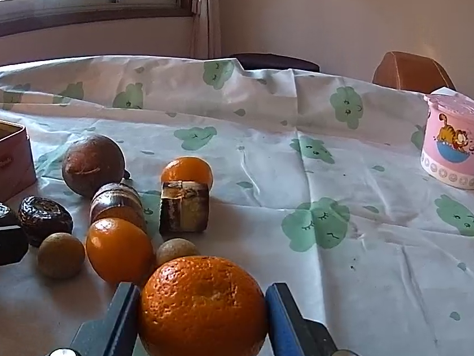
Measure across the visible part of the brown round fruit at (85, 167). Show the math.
Actual size ≈ 4.7 cm
Endpoints: (64, 180), (120, 148)
Size in pixels = √((120 − 64)² + (180 − 148)²) = 64 px
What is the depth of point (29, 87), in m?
0.463
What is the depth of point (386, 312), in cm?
16.4
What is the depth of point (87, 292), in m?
0.173
